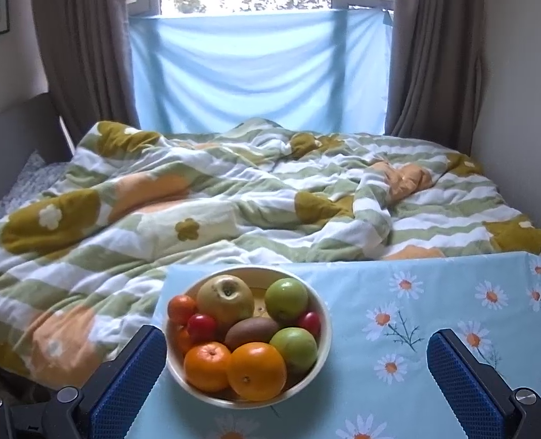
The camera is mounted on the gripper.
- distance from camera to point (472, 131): 49.9 in
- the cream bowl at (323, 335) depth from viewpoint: 13.1 in
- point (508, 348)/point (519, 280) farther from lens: point (519, 280)
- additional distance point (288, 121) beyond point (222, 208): 28.6 in
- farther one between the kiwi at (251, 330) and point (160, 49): point (160, 49)
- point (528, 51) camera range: 29.9 in
